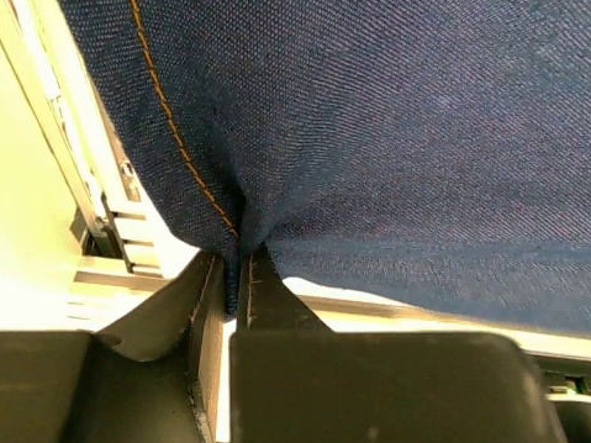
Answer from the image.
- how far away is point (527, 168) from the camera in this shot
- 0.147 m or so.
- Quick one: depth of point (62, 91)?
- Around 0.211 m.
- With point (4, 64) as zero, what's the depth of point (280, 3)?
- I'd say -0.082 m.
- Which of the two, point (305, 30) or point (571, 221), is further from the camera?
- point (571, 221)
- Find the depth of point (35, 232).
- Around 0.248 m.
